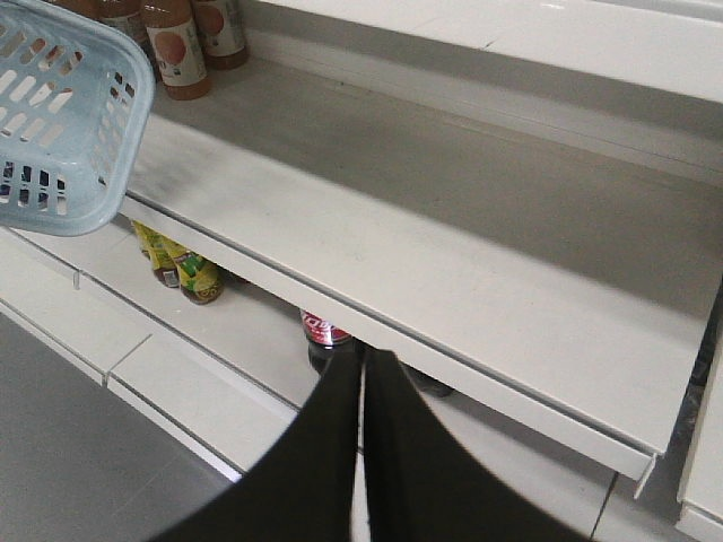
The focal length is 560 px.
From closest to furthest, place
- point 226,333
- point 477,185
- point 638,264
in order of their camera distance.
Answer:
point 638,264, point 477,185, point 226,333

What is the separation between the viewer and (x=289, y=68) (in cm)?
87.5

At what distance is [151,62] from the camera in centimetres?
83.5

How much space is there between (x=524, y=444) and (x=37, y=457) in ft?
2.776

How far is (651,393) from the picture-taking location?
0.431 meters

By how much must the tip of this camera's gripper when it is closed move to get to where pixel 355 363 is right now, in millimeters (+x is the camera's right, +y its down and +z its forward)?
(-2, -9, -12)

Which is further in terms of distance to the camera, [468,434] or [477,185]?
[468,434]

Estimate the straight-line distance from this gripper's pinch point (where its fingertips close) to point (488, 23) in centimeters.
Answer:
20.7

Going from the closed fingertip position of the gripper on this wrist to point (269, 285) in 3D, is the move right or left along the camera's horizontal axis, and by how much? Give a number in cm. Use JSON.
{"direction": "left", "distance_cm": 9.6}

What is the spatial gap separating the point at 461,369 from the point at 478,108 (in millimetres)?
388

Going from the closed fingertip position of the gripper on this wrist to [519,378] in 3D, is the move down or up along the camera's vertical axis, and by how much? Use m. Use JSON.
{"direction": "down", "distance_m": 0.068}

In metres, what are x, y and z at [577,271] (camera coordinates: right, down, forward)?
(0.203, 0.015, 0.529)

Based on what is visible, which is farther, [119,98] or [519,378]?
[119,98]

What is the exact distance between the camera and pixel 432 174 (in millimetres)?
657

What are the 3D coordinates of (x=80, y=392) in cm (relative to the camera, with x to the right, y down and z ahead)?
(-49.7, 24.0, 98.7)

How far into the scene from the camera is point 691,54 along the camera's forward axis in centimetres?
21.9

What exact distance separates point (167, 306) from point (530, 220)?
635mm

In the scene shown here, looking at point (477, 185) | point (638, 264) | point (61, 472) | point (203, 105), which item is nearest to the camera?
point (638, 264)

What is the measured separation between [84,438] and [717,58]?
3.419 ft

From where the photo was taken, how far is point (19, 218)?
55.2 cm

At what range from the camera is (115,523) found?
0.913 m

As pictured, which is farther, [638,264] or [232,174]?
[232,174]

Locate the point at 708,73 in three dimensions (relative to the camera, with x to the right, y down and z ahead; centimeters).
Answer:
(13.5, -7.2, 21.9)

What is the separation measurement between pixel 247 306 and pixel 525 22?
755mm

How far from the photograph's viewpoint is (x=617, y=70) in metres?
0.237

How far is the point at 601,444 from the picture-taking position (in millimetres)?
413

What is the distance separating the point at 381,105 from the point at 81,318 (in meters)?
0.658
